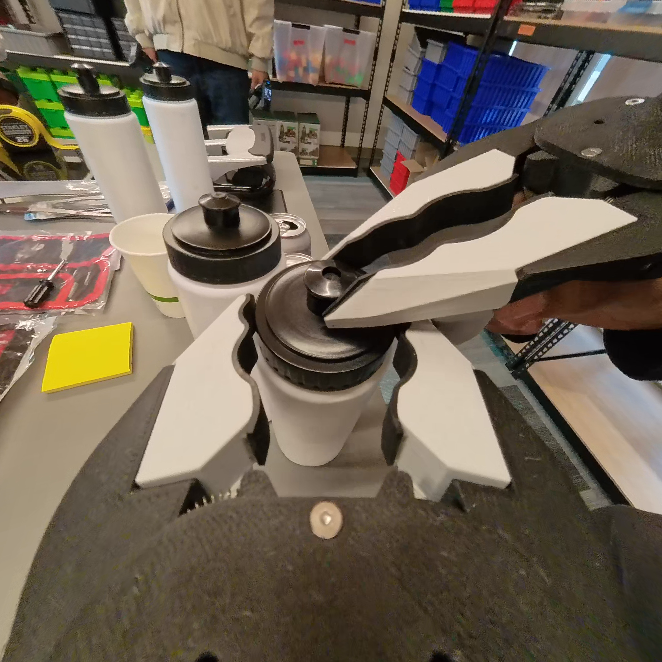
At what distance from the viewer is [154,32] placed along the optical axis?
121.5 centimetres

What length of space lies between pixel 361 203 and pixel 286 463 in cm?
260.6

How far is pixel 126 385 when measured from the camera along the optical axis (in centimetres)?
30.4

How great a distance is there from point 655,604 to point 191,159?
2.469ft

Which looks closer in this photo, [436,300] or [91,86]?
[436,300]

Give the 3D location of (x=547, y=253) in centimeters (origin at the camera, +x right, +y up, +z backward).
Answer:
(6.6, 2.4, -8.5)

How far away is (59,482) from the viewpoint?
240mm

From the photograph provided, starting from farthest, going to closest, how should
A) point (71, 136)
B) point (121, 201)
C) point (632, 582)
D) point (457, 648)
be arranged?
point (71, 136) > point (121, 201) > point (632, 582) > point (457, 648)

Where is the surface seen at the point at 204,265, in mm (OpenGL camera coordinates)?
(-65, 34, -144)

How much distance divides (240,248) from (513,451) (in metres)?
0.142

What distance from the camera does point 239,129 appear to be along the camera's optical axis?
2.251 feet

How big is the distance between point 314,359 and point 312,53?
2.847m

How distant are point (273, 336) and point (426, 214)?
0.081 metres

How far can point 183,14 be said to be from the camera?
1161 millimetres

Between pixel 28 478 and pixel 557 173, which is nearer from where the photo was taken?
pixel 557 173

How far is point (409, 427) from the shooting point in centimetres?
7.1

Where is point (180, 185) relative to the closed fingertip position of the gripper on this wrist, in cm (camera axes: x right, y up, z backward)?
(-25.3, 23.1, -31.6)

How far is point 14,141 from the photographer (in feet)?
2.053

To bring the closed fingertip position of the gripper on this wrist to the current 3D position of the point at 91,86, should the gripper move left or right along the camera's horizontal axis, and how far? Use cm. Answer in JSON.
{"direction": "left", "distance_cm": 26.5}

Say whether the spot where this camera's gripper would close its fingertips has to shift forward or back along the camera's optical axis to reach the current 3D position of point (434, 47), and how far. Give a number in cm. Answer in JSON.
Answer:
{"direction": "forward", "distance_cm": 177.6}

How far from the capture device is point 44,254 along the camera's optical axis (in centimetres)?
41.8

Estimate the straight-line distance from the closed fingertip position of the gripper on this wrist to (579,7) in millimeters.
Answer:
1677

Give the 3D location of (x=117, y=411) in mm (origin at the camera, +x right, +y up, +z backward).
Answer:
(-220, -82, -286)

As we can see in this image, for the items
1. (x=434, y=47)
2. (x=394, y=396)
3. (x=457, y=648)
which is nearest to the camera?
(x=457, y=648)

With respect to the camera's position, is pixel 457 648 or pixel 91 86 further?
pixel 91 86

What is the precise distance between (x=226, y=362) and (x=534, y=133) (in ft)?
0.511

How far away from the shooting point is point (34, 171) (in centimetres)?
60.4
